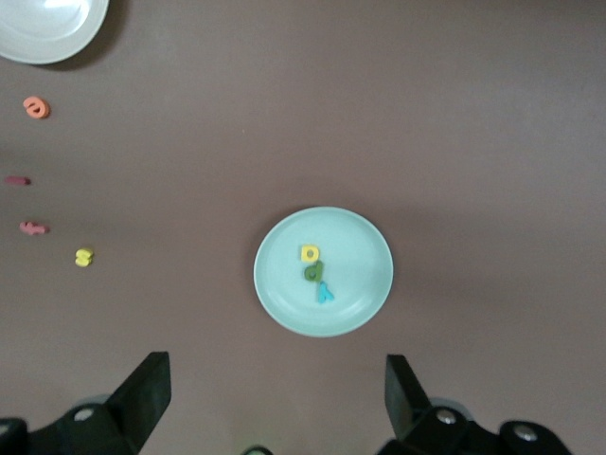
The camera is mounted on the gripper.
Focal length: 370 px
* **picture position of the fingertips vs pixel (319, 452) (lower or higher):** higher
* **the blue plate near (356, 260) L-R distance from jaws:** right 3.5 inches
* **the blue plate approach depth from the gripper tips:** 14.6 inches
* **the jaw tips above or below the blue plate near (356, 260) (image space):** below
